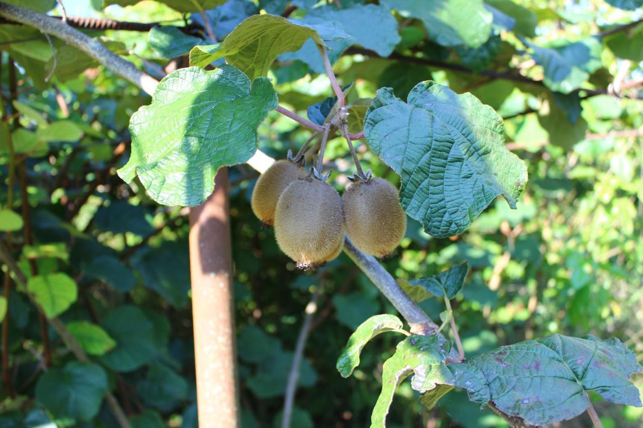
From the camera, how far is the spot at pixel x=208, y=294? Reply in plain English. -> About 80.6 cm from the camera.
What is the depth separation between the kiwi fruit cluster at x=327, y=214 and the rusty metal post at x=213, y=308, the farther of the two? Reply in plain English. -> Something like 18.4 cm.
Looking at this photo, what's the depth of the fuzzy brown kiwi at x=309, y=222? Reply in plain English. -> Estimated at 61.3 cm.
If you measured straight from the fuzzy brown kiwi at x=309, y=222 to the rusty metal post at x=213, y=308 with a ruler, what would you get? Reply in plain English. -> Estimated: 22.6 cm.
How far off is the sunlit leaf at x=195, y=131 from the green leaf at x=443, y=155? Reply in plain English. -> About 16.1 cm.
Which is at a greater distance from the camera, the spot at pixel x=220, y=342 or the sunlit leaf at x=195, y=131? Reply in plain English. -> The spot at pixel x=220, y=342 sits farther back.
In this image, which is closer: the green leaf at x=443, y=155 or the spot at pixel x=272, y=1? Reply in plain English. -> Looks like the green leaf at x=443, y=155.
